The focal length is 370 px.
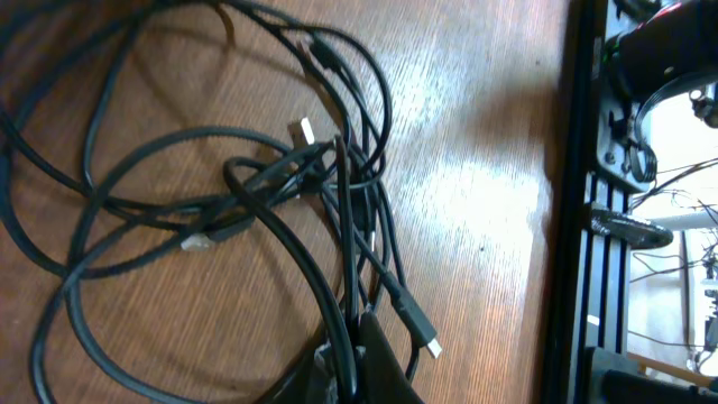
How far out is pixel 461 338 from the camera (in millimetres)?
225

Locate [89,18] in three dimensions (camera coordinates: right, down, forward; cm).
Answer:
(-12.4, -8.5, 16.5)

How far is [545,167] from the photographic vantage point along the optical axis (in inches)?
11.27

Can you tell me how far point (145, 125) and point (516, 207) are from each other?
0.238 m

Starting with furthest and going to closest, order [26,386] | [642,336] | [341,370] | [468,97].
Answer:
[642,336]
[468,97]
[26,386]
[341,370]

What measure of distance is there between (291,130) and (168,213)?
7.4cm

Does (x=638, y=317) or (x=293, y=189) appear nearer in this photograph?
(x=293, y=189)

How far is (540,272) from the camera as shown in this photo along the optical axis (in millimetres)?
265

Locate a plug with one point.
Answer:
(424, 336)

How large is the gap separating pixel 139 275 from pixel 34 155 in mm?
64

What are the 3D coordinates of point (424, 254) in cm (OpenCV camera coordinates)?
(4.0, 3.1, 22.3)

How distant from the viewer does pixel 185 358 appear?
160 millimetres

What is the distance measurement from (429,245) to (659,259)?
2.007 metres

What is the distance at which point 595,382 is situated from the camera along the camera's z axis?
230mm

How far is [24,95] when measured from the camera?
0.150m

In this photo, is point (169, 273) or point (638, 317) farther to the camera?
point (638, 317)

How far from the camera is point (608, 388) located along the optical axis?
0.230 m

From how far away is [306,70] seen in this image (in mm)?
209
